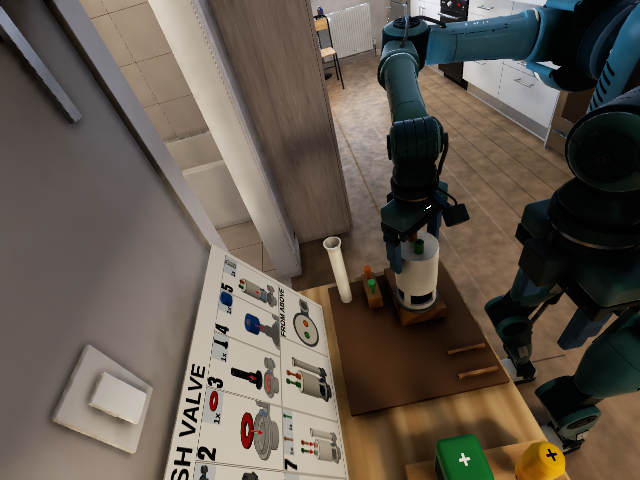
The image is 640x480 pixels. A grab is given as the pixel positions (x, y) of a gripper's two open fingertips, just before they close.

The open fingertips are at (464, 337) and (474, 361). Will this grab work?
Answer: Yes

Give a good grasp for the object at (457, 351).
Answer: [[463, 335], [475, 362]]

